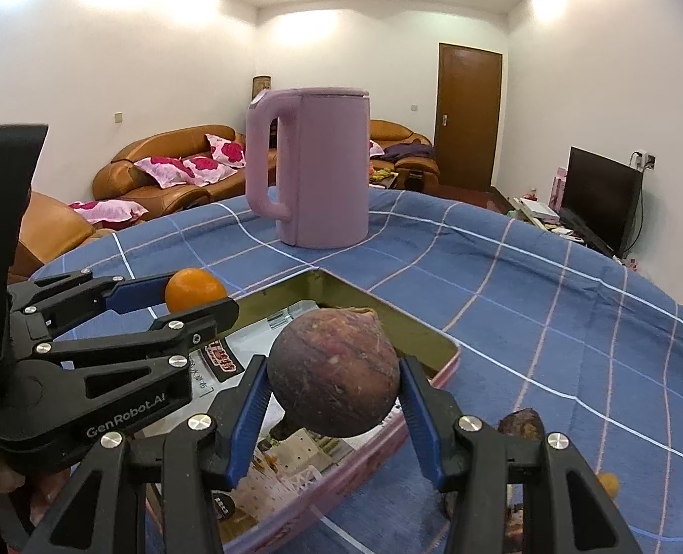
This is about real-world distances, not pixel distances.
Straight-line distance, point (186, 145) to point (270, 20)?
Roughly 104.7 in.
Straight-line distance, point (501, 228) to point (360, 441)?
Roughly 12.7 in.
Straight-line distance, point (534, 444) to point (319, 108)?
Roughly 14.6 in.
